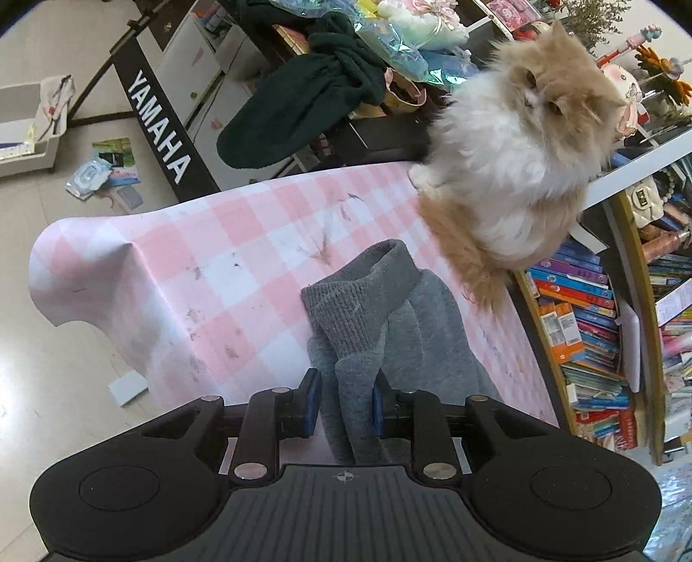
Question: What depth would a depth sensor at the camera report for point (236, 247)?
A) 16 cm B) 9 cm C) 3 cm D) 5 cm
Answer: A

Question: Relative to the camera, is point (402, 30) farther off than point (596, 426)?
A) No B) Yes
Answer: A

Question: From the camera, how far is point (182, 332)?
A) 17 cm B) 12 cm
Answer: B

Question: Am I right that point (582, 384) is closer to the camera than point (395, 105), or not?
A) Yes B) No
Answer: B

Question: How far apart, point to point, are point (236, 247) and point (182, 332)?
A) 5 cm B) 11 cm
Answer: A

